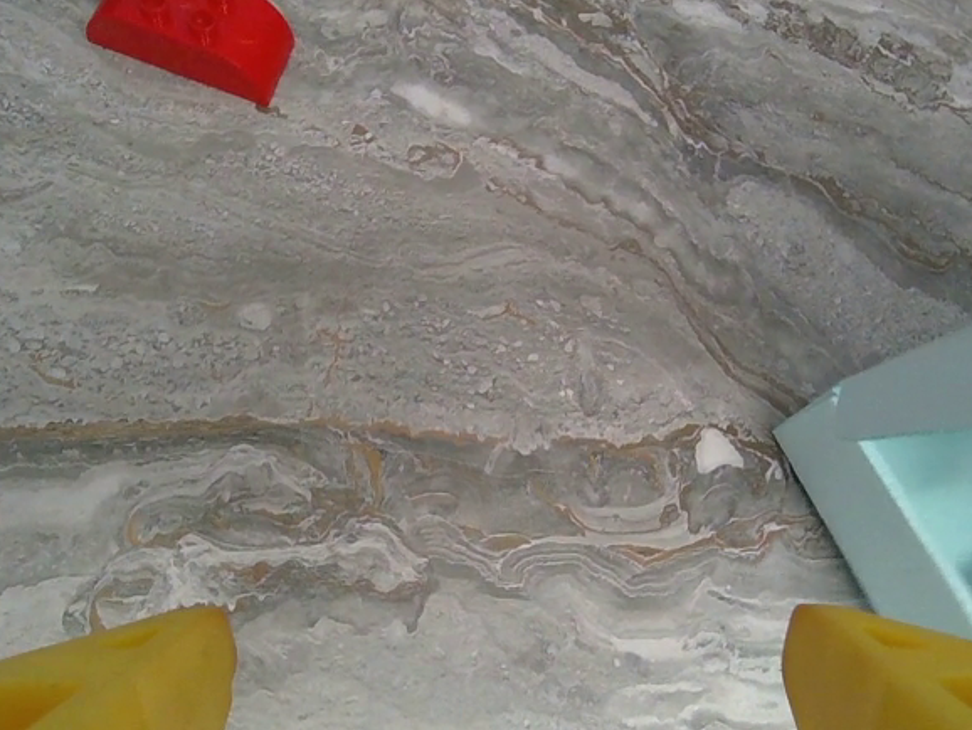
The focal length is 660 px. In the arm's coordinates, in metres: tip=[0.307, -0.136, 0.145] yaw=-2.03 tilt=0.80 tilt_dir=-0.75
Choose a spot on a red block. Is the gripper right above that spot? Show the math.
Red block: at (229, 42)
Where the gripper would land: (391, 626)
Offset right in the image ≈ -0.070 m
Offset up in the image ≈ 0.193 m
Image right, in the arm's axes = (cos(yaw), sin(yaw)) = (cos(-2.03), sin(-2.03)) = (-0.443, -0.896)
Image up, in the arm's axes = (-sin(yaw), cos(yaw)) = (0.896, -0.443)
Move = offset right * image right + offset up * image up = -0.070 * (-0.443, -0.896) + 0.193 * (0.896, -0.443) = (0.204, -0.023) m
New position = tip + move = (0.307, -0.136) + (0.204, -0.023) = (0.511, -0.159) m
Distance to move = sqrt(0.204^2 + (-0.023)^2) = 0.205 m
Lined up (within 0.02 m)? 0.205 >= 0.02, so no
